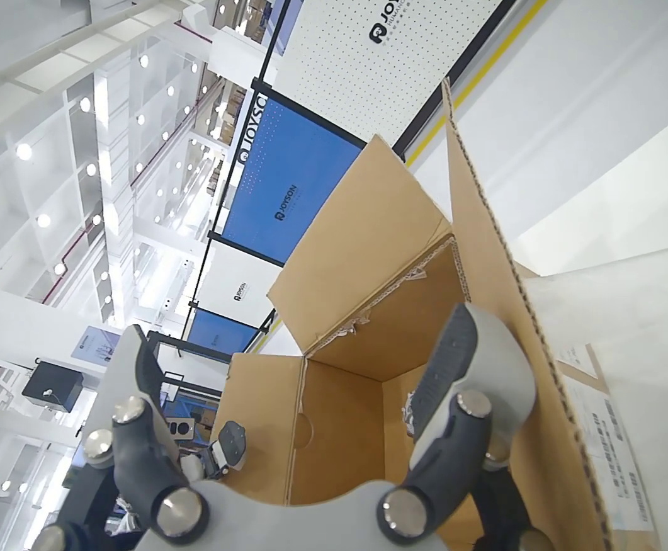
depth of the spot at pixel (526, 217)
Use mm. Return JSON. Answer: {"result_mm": 1220}
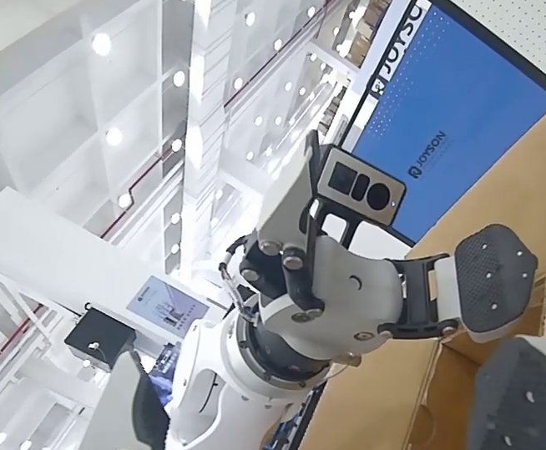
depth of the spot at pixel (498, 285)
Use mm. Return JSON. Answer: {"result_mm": 175}
